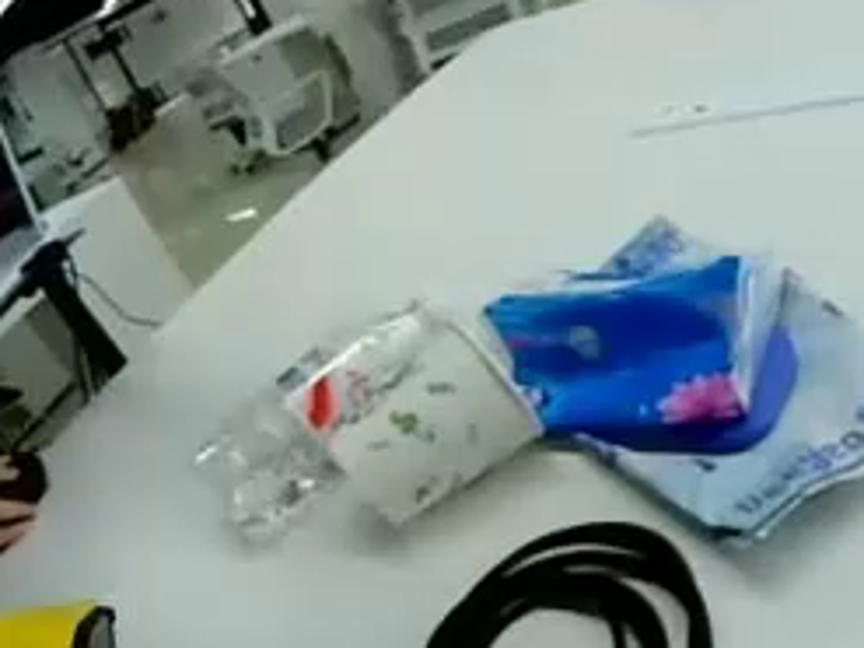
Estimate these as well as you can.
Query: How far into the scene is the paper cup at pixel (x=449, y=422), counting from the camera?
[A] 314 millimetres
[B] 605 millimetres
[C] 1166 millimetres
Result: [A]
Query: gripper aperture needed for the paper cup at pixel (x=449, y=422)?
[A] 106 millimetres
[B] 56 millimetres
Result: [B]
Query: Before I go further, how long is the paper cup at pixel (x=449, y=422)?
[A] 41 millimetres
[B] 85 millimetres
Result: [B]
